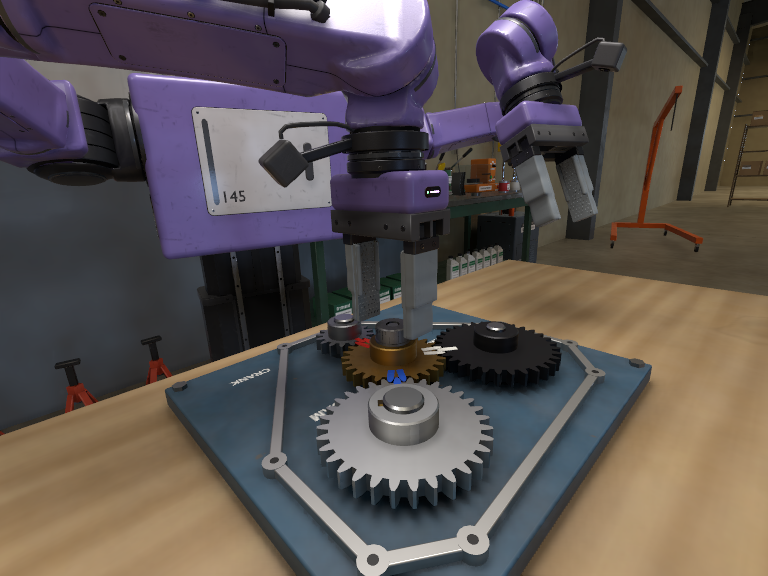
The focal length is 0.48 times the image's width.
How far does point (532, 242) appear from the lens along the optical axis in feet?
13.214

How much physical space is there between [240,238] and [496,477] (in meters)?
0.498

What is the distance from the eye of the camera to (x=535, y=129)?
0.408 m

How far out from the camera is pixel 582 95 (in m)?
5.378

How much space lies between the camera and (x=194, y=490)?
0.846 feet

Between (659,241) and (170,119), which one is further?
(659,241)

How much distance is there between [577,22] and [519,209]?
2.609 m

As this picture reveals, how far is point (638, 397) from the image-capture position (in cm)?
34.4

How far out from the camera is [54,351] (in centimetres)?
182.1

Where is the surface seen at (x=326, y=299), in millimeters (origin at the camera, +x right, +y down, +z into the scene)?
(-299, 60, 1971)

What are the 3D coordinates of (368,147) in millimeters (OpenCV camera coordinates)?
(-11, -102, 275)

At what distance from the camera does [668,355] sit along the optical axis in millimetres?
417

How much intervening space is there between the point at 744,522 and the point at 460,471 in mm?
169

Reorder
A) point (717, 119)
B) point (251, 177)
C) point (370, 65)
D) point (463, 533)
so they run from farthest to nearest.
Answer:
1. point (717, 119)
2. point (251, 177)
3. point (370, 65)
4. point (463, 533)

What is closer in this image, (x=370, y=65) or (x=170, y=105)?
(x=370, y=65)

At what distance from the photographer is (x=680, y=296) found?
60.2cm

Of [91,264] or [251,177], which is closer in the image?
[251,177]

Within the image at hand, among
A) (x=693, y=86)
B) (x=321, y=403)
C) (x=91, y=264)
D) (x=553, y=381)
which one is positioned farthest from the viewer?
(x=693, y=86)

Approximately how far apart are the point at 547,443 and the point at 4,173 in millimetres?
2250

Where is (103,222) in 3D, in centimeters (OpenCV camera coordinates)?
(-137.7, -32.2, 186.1)

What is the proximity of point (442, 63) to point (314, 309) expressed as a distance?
2.495m

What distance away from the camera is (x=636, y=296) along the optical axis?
1.999 feet

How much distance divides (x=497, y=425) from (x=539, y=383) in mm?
78
